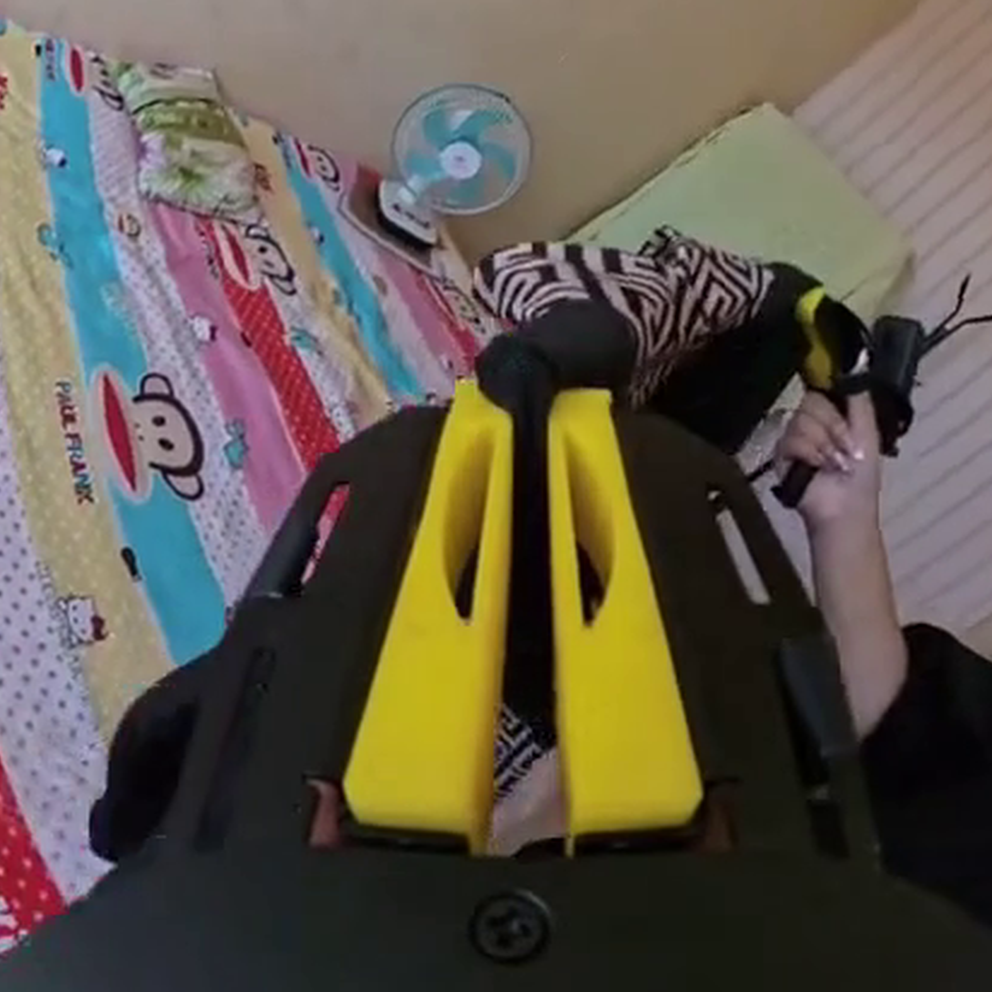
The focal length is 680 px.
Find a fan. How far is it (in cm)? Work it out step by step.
Pixel: (456, 148)
Edge pixels: (414, 104), (481, 213)
Apparent size = sqrt((481 - 414)^2 + (213 - 104)^2) = 128 px
True size: about 31.0 cm
Depth = focal length * true size / apparent size = 680 * 31.0 / 128 = 164.7 cm
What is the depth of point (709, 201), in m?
2.30
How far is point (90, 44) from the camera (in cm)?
107.5
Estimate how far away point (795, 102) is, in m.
2.44
